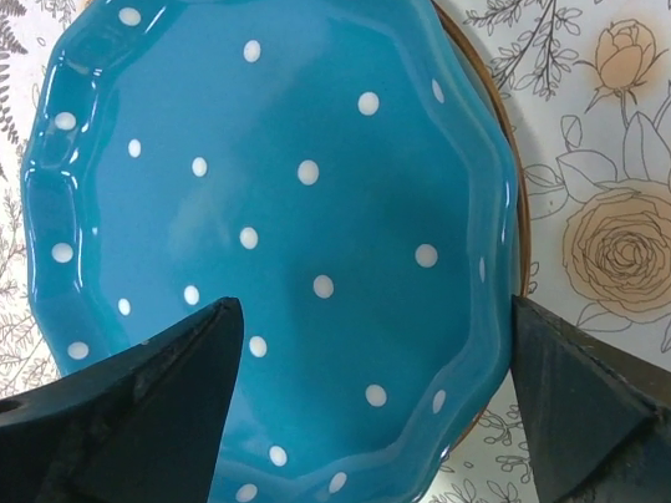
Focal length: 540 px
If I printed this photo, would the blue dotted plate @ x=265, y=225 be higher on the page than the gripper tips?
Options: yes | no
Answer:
yes
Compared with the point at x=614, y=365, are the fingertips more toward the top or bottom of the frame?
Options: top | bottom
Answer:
top
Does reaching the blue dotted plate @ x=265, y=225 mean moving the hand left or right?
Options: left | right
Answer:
left
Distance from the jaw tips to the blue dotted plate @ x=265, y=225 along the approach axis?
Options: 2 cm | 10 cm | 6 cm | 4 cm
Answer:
4 cm
